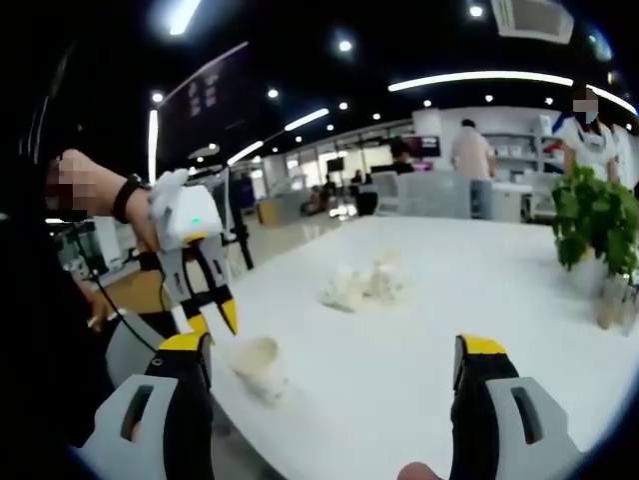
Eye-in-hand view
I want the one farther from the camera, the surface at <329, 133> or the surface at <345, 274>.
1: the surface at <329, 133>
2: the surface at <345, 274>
1: the surface at <329, 133>
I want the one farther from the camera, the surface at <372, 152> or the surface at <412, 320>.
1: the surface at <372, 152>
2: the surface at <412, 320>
1: the surface at <372, 152>
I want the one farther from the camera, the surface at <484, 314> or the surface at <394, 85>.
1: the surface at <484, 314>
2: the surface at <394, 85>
2: the surface at <394, 85>
